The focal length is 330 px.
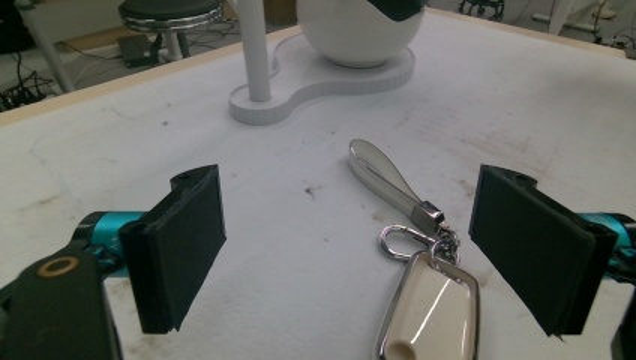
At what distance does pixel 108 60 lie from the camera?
1964 millimetres

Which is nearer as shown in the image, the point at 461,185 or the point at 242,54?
the point at 461,185

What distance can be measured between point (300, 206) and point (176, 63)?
28.3 centimetres

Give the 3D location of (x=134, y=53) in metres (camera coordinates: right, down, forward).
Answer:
(-1.105, -0.763, 1.941)

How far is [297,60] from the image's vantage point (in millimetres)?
368

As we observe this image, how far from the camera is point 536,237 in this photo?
0.078 meters

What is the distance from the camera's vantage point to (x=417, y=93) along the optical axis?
0.345 meters

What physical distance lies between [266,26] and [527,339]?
2.768m

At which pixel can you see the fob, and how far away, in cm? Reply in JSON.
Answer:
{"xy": [426, 311], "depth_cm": 15.4}

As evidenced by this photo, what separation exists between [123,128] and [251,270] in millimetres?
194

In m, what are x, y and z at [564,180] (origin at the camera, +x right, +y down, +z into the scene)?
(0.187, 0.000, 0.246)

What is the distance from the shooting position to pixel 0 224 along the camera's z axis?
0.202 metres

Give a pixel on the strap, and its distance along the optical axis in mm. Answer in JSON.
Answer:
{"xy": [381, 173], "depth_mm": 222}

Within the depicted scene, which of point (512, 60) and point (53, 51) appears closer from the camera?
point (512, 60)

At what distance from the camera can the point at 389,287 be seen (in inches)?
6.96

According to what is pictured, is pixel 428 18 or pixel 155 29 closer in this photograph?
pixel 428 18

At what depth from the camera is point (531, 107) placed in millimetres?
331

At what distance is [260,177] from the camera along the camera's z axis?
0.240 metres

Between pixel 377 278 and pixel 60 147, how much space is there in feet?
0.875
